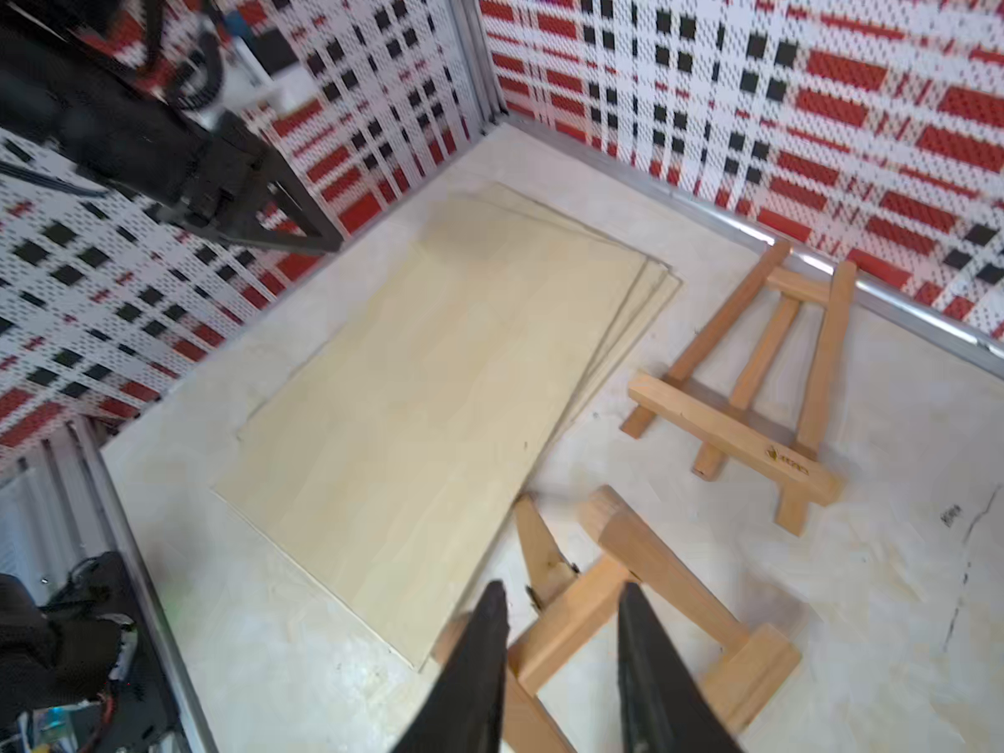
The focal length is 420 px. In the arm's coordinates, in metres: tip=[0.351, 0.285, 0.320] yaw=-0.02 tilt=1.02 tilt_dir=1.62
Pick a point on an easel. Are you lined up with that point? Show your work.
Easel: at (578, 600)
Where the gripper would land if lowered straight down: (581, 630)
Offset right in the image ≈ 0.000 m
Offset up in the image ≈ 0.010 m
Image right, in the arm's axes = (cos(yaw), sin(yaw)) = (cos(-0.02), sin(-0.02)) = (1.000, -0.020)
Image up, in the arm's axes = (-sin(yaw), cos(yaw)) = (0.020, 1.000)
Move = offset right × image right + offset up × image up = 0.000 × (1.000, -0.020) + 0.010 × (0.020, 1.000) = (0.000, 0.010) m
Goal = tip + move = (0.351, 0.285) + (0.000, 0.010) = (0.351, 0.295) m
Distance to move = √(0.000² + 0.010²) = 0.010 m
Lined up (within 0.02 m)? 0.010 < 0.02, so yes
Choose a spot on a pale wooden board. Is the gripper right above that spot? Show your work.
Pale wooden board: at (391, 450)
Where the gripper would land if lowered straight down: (581, 630)
Offset right in the image ≈ -0.209 m
Offset up in the image ≈ 0.161 m
Image right, in the arm's axes = (cos(yaw), sin(yaw)) = (cos(-0.02), sin(-0.02)) = (1.000, -0.020)
Image up, in the arm's axes = (-sin(yaw), cos(yaw)) = (0.020, 1.000)
Move = offset right × image right + offset up × image up = -0.209 × (1.000, -0.020) + 0.161 × (0.020, 1.000) = (-0.206, 0.165) m
Goal = tip + move = (0.351, 0.285) + (-0.206, 0.165) = (0.145, 0.450) m
Distance to move = √((-0.206)² + 0.165²) = 0.264 m
Lined up (within 0.02 m)? 0.264 ≥ 0.02, so no
